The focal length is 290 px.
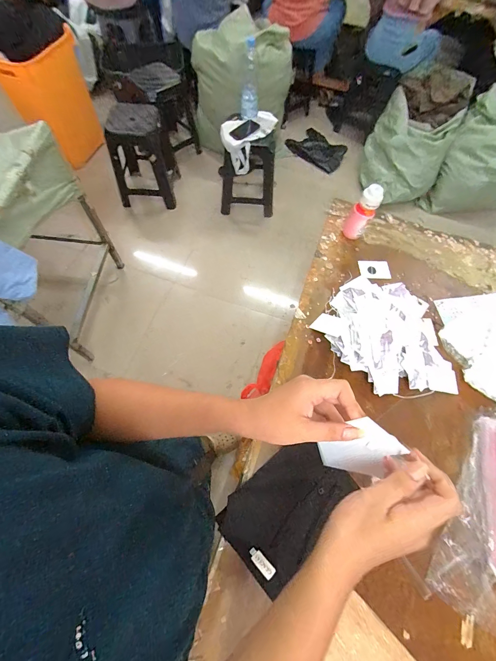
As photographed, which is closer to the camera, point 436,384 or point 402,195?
point 436,384

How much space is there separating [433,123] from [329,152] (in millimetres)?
612

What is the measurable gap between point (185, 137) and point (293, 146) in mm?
763

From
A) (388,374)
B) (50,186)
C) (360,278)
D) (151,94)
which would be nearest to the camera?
(388,374)

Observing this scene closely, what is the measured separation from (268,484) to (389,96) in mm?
2428

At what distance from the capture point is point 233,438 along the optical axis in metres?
1.274

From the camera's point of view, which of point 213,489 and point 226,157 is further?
point 226,157

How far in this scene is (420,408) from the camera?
0.693 meters

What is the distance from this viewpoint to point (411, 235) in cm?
91.9

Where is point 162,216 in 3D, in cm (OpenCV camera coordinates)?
(-58.2, -77.6, 194.5)

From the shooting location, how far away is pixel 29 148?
934 mm

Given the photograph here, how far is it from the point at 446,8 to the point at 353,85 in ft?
1.852

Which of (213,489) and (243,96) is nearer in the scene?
(213,489)

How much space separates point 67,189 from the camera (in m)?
1.112

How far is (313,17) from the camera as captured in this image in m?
1.713

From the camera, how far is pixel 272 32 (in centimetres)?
144.6

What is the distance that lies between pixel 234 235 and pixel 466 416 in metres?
1.621

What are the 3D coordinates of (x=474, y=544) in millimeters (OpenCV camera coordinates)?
(455, 432, 578)

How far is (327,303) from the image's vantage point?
802 mm

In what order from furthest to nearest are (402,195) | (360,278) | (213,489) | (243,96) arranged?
(402,195) > (243,96) > (213,489) > (360,278)

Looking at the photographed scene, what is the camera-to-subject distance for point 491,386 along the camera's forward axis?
70.0 centimetres

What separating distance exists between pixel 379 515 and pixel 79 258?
184.3cm

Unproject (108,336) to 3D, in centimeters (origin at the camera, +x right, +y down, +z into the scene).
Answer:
(-79.3, 3.5, 163.6)
